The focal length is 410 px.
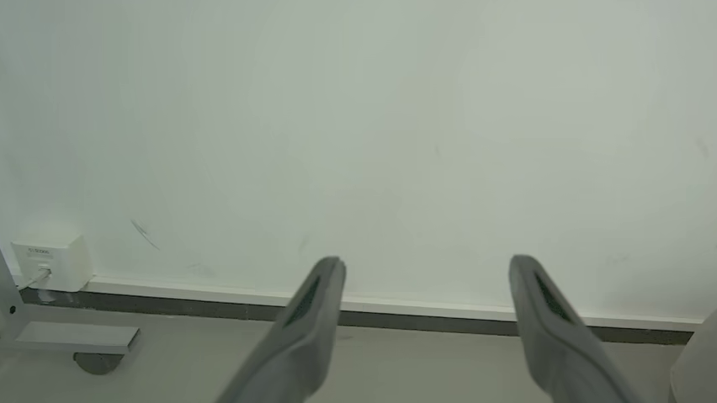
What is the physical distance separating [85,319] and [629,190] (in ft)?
3.223

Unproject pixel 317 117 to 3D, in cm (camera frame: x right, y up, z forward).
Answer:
(-5.7, 12.3, 63.2)

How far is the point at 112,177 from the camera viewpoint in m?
0.700

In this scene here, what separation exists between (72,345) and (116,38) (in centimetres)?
44.9

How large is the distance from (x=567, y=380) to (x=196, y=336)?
803 mm

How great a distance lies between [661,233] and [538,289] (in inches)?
30.41

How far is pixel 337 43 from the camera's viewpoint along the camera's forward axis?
1.922 ft

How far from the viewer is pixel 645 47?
1.791 feet

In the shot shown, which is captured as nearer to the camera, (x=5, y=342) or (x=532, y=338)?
(x=532, y=338)

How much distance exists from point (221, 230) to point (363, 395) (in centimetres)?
36.5

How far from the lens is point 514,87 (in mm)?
587

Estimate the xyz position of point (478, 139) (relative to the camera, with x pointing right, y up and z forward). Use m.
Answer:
(0.186, 0.097, 0.625)

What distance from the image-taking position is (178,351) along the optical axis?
73.6 centimetres

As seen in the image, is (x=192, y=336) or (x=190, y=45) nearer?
(x=190, y=45)

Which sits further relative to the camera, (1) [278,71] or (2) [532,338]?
(1) [278,71]

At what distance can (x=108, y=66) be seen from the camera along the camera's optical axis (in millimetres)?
626

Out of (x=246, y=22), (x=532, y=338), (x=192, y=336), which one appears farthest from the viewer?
(x=192, y=336)

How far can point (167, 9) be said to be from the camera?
1.927 ft

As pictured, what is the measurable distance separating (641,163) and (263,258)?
660mm

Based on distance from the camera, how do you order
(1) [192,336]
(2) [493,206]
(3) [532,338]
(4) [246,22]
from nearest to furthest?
(3) [532,338]
(4) [246,22]
(2) [493,206]
(1) [192,336]

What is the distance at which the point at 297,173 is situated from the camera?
673 mm

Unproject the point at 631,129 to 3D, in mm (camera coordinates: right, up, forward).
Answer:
(425, 116, 596)

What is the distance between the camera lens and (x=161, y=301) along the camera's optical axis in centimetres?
79.2
